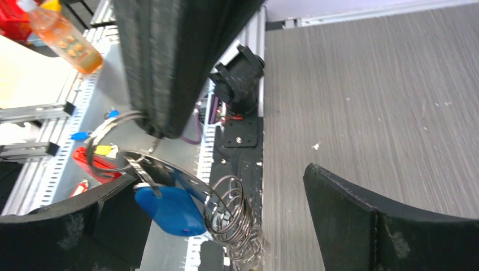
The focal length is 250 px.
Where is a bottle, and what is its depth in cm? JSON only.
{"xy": [52, 27], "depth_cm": 56.2}
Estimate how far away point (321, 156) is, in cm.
44.6
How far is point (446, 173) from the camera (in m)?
0.389
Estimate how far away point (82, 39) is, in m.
0.622
